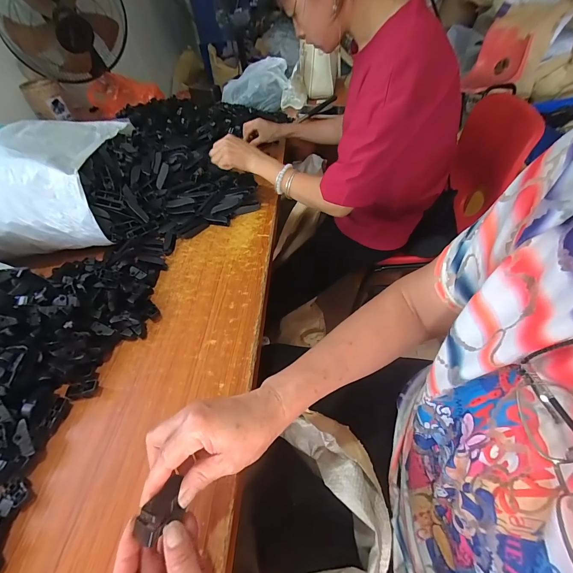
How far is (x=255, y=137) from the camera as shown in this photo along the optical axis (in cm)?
88.2

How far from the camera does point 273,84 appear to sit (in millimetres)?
1058

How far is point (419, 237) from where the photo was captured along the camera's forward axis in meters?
0.80

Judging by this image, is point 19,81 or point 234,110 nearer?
point 234,110

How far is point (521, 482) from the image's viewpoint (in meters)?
0.23

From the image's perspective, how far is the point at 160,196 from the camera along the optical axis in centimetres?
66.8

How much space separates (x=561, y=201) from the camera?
0.20 meters

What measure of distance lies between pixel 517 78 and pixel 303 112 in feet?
4.68

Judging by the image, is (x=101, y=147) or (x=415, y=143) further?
(x=101, y=147)

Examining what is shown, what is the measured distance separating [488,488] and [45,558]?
0.45 meters

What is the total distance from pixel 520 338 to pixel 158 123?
1.10 m

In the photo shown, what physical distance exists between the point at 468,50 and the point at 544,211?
2.62m

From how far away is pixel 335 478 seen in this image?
0.41 meters

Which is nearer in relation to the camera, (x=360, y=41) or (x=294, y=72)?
(x=360, y=41)

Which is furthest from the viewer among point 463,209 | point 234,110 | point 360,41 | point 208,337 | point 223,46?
point 223,46

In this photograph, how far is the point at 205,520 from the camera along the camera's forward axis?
343 mm

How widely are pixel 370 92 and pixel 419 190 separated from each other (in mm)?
299

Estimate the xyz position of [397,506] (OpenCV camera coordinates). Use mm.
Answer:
(147, 291, 413)

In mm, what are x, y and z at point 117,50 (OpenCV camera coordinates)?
(-721, -1007, 1331)

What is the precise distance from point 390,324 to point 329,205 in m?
0.33

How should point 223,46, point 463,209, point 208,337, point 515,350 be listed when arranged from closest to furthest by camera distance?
point 515,350 < point 208,337 < point 463,209 < point 223,46

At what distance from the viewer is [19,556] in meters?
0.34

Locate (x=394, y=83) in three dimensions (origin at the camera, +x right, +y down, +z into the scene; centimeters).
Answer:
(16.8, -31.8, 48.9)
